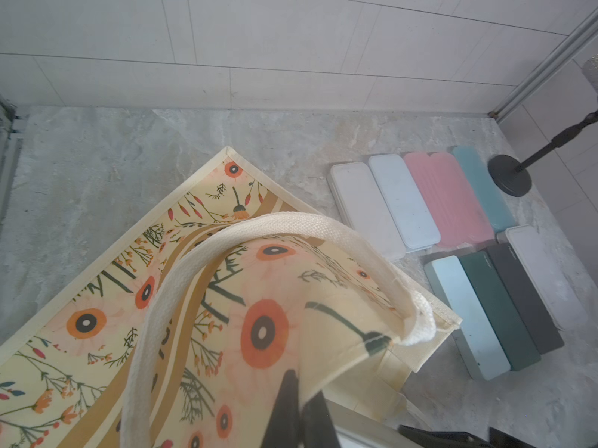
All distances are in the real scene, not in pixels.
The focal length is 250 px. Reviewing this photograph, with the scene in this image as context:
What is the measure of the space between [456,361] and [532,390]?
0.152 m

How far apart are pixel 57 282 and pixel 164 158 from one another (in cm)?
23.4

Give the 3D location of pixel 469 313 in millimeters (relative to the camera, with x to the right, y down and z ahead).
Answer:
(306, 151, 439)

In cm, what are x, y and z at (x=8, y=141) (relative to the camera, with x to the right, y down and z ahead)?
(-46.7, -12.5, 41.2)

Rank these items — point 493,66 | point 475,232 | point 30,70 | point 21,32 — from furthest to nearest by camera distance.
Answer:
point 493,66 → point 475,232 → point 30,70 → point 21,32

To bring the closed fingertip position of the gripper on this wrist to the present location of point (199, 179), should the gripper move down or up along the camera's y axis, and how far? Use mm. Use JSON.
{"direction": "up", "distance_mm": 125}

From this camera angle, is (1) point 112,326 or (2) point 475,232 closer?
(1) point 112,326

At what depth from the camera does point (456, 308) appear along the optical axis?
43.6cm

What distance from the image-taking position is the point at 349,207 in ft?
1.545

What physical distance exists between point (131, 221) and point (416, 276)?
504 millimetres

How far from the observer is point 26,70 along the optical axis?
16.14 inches

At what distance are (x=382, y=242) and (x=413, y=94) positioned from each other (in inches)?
16.23

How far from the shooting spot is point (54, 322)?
1.033 feet

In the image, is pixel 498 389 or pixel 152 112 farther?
pixel 152 112

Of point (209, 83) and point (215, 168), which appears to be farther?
point (209, 83)

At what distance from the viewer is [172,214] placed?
404 millimetres

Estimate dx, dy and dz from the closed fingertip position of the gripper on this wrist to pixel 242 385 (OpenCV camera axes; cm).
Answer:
(-2.7, 1.5, 1.9)

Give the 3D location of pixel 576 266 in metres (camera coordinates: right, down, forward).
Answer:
(0.649, 0.094, 0.576)

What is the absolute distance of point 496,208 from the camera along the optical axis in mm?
585

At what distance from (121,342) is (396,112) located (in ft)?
2.355

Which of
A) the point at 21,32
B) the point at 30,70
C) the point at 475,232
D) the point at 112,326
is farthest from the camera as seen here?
the point at 475,232

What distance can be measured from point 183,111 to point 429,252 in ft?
1.832

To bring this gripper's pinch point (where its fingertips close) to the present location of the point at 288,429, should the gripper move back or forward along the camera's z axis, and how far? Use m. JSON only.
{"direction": "back", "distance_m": 0.027}

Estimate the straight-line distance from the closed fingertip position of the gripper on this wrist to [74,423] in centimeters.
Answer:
35.8

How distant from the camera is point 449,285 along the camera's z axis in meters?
0.454

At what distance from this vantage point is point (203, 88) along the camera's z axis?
0.504 m

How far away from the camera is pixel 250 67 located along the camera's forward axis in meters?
0.492
